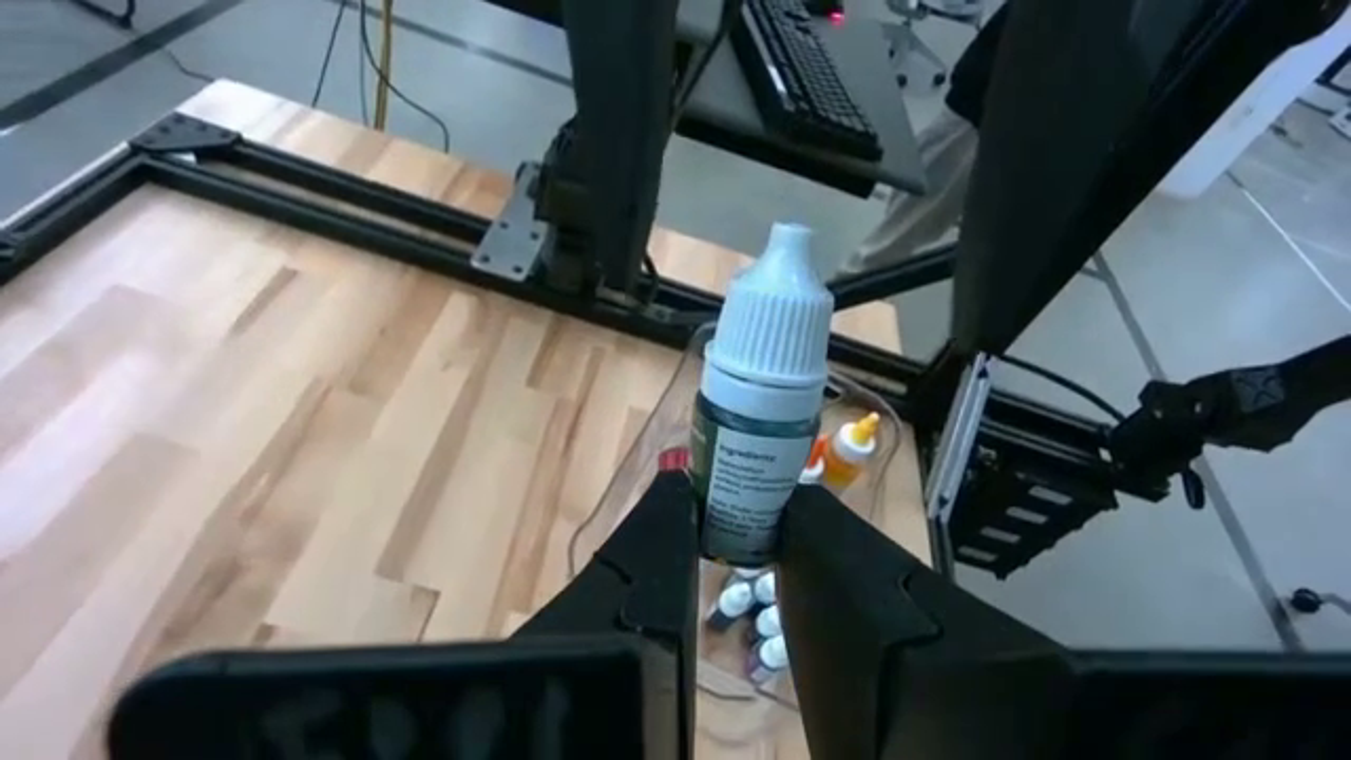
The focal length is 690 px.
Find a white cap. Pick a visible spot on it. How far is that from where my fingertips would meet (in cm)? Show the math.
Where the fingertips would meet: at (745, 506), depth ≈ 11.0 cm
White cap: at (760, 402), depth ≈ 8.9 cm
Ahead = object depth - fingertip depth = 8.9 - 11.0 = -2.1 cm
Right of the fingertips ≈ 0.0 cm
Down from the fingertips ≈ -1.7 cm
Total distance = √(ahead² + right² + down²) = √((-2.1)² + 0.0² + (-1.7)²) = 2.7 cm
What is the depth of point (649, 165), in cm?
9.3
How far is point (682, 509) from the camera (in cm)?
8.9
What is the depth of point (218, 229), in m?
0.56
